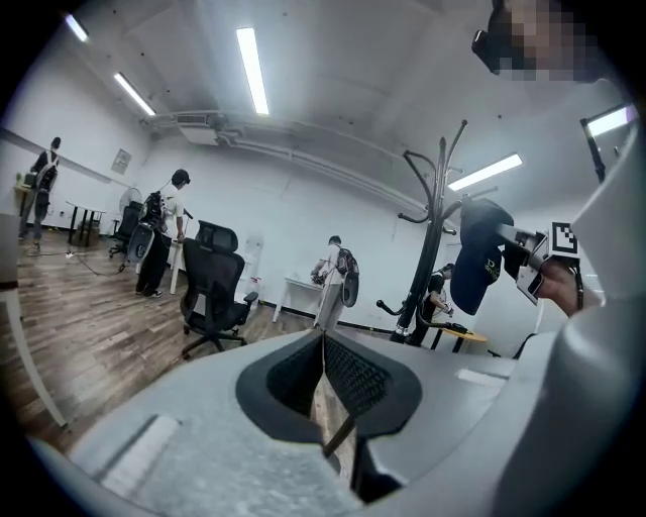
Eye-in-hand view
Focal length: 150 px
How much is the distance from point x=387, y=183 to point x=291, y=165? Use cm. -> around 209.5 cm
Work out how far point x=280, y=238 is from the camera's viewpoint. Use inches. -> around 111.6 in
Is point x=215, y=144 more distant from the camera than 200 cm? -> yes
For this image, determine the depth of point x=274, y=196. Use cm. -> around 284.2 cm
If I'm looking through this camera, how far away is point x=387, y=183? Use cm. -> around 299.0 cm
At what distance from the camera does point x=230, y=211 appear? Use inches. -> around 106.8 in
